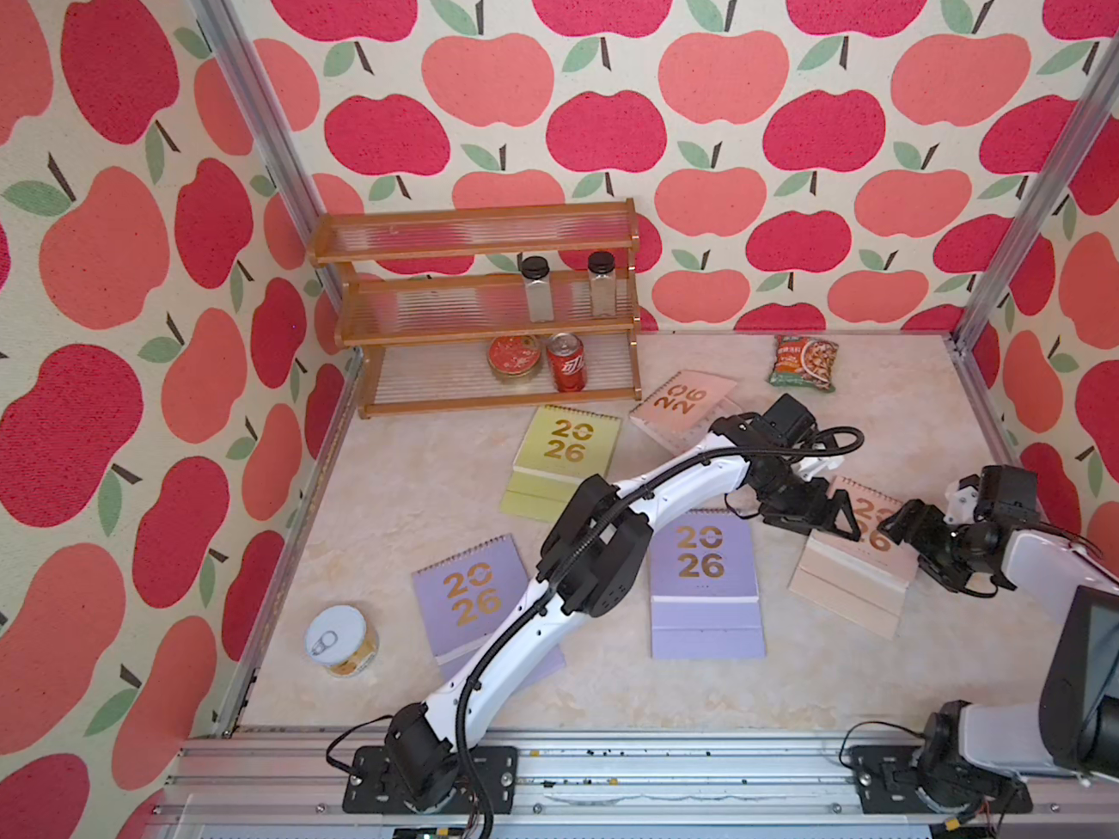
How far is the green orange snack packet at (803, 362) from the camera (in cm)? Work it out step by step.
Physical span ≈ 11.4 cm
Edge pixels: (771, 357), (835, 366)
Span in the image = sqrt((835 - 771)^2 + (366 - 357)^2) = 65 px
Focal length ≈ 630 px
Distance = focal length * physical span / span in the image = 630 * 11.4 / 65 = 110.5 cm
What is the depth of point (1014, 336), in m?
1.115
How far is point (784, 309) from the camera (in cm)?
121.8
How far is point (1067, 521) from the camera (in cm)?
96.1
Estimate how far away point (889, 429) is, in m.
1.092
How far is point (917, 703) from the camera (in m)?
0.814
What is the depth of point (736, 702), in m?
0.816
